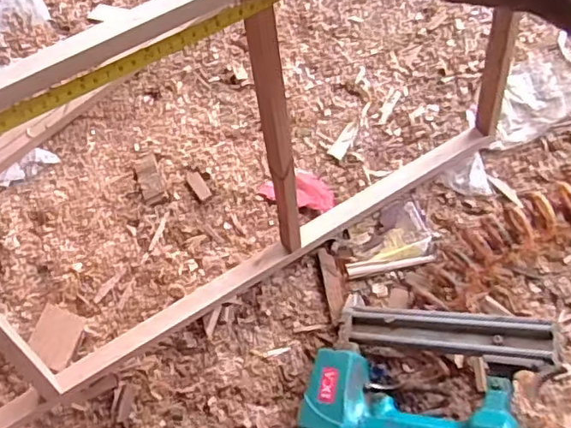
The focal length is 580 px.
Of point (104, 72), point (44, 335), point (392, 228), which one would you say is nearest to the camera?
point (104, 72)

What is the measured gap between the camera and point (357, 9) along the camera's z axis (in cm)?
86.6

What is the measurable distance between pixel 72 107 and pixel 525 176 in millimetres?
589

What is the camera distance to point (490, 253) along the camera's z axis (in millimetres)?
692

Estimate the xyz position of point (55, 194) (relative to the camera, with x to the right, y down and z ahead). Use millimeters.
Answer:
(-302, -26, 725)

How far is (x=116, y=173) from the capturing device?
2.436 ft

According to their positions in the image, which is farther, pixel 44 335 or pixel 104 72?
pixel 44 335

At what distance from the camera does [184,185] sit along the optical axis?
0.730m

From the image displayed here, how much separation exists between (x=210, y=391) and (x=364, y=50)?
50.2 centimetres

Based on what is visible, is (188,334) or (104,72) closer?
(104,72)

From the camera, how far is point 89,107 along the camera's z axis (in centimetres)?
77.0

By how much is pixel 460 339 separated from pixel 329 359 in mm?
129

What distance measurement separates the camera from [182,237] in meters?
0.718

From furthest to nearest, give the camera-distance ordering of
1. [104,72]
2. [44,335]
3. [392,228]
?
[392,228]
[44,335]
[104,72]

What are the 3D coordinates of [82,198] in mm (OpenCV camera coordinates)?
(-266, -22, 729)

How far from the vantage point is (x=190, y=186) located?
0.729m

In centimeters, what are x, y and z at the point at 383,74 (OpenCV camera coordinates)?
(13.4, -20.0, 82.1)

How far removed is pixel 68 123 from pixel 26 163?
76mm

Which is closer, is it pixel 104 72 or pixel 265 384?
pixel 104 72

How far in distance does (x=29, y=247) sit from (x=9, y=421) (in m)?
0.199

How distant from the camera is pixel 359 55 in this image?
0.830 metres

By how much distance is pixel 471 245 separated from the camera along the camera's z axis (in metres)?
0.733

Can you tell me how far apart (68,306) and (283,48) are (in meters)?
0.462
